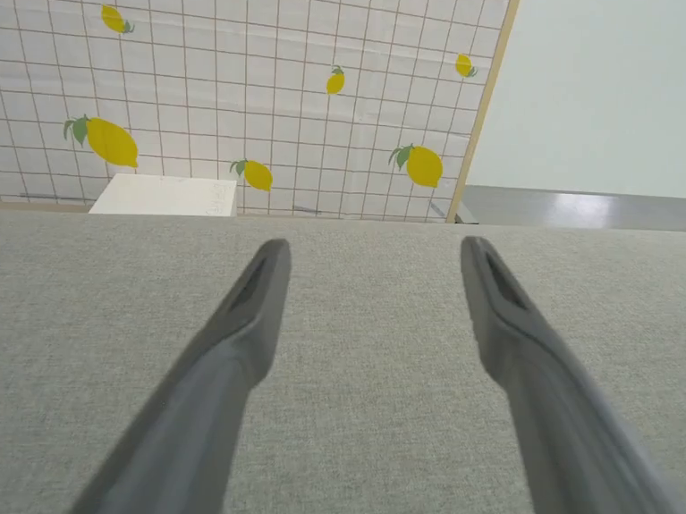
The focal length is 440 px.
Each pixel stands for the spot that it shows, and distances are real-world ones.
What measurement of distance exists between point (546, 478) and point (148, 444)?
0.182 feet

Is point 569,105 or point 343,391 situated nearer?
point 343,391

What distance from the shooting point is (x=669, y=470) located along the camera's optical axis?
8.33 inches

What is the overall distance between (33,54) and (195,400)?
846 millimetres

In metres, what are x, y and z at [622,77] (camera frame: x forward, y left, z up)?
(1.001, -0.688, 0.442)

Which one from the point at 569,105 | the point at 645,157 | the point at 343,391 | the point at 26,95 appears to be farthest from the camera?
the point at 645,157

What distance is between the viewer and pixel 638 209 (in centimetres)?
132.0

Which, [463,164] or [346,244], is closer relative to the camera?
[346,244]

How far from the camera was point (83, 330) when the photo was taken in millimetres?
241

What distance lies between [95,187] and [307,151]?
16.13 inches

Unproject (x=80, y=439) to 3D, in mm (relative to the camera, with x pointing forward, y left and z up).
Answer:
(192, 111, -77)

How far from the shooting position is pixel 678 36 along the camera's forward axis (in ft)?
3.127

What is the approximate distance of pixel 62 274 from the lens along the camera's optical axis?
27.7cm

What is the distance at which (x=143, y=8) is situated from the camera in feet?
2.149

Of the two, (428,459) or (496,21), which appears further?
(496,21)

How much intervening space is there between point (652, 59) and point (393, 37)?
720 mm

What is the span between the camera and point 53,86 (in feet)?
2.330

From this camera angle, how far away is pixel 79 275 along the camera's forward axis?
27.8cm

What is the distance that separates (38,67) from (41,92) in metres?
0.042

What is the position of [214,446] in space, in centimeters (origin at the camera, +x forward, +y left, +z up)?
(6.9, 2.0, -2.9)

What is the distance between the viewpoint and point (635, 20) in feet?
3.017

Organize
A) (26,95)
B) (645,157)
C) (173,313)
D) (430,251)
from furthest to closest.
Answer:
(645,157) → (26,95) → (430,251) → (173,313)

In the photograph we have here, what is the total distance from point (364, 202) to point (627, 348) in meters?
0.680
